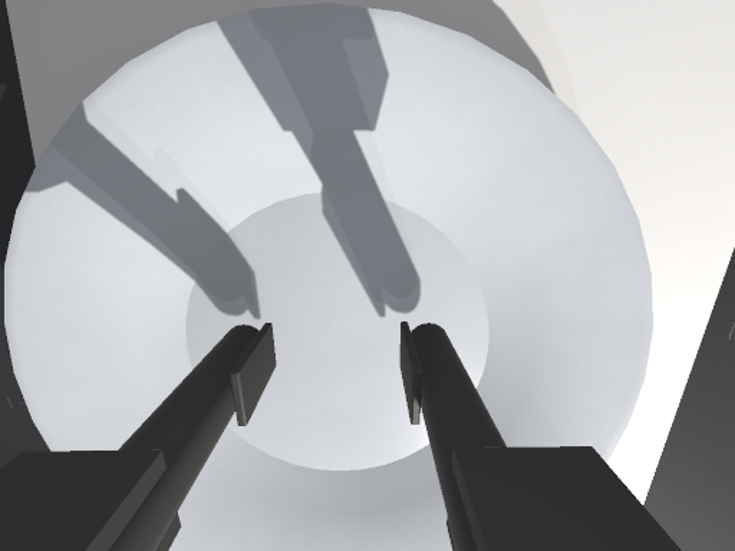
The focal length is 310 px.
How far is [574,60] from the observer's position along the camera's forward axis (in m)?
0.095

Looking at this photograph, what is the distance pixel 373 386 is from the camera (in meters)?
0.117

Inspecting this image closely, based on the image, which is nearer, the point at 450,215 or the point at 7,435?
the point at 450,215

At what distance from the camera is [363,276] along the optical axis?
0.106 meters

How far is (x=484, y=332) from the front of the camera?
112 millimetres

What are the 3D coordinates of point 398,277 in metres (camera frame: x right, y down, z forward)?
(0.011, 0.001, 0.107)

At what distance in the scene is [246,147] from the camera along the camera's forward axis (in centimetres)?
9.0

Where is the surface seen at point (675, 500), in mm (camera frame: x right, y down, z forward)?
(137, 100, 137)

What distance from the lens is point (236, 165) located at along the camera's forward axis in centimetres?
9.2

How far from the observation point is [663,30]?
93 millimetres

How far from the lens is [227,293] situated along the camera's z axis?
0.353ft

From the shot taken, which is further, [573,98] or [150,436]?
[573,98]

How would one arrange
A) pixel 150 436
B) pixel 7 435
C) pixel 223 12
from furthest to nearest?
pixel 7 435
pixel 223 12
pixel 150 436

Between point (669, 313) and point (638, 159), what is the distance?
59mm

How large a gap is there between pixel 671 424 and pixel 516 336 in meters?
0.085

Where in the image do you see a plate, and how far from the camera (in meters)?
(332, 244), 0.104 meters

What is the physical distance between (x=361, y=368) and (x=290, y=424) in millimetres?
37

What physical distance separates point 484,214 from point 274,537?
0.473 ft
